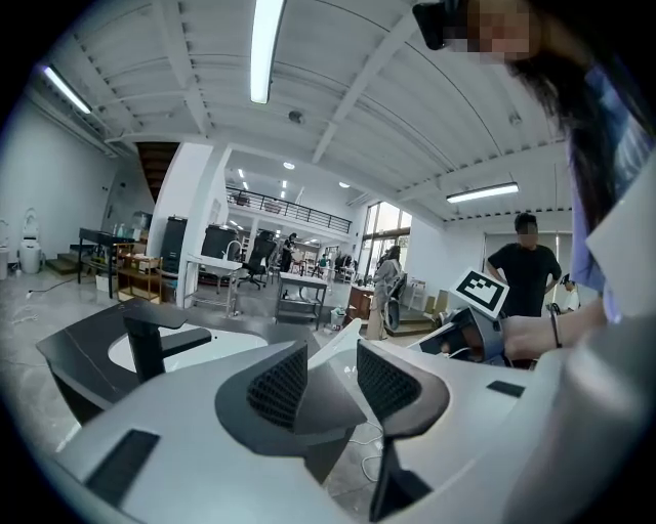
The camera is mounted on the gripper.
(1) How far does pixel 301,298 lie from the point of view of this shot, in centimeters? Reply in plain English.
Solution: The estimated depth of pixel 301,298 from the camera is 240 cm.
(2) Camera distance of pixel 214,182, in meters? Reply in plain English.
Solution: The z-distance from the camera to pixel 214,182 is 1.91 m.
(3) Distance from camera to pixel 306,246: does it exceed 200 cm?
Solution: Yes
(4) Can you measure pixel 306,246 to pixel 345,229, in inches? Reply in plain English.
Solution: Going straight from pixel 306,246 to pixel 345,229 covers 58 in.
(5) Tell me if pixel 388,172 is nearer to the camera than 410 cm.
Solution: Yes
